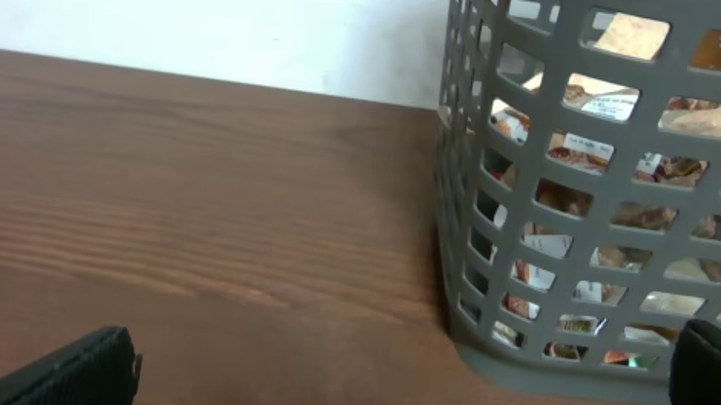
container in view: true
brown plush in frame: false
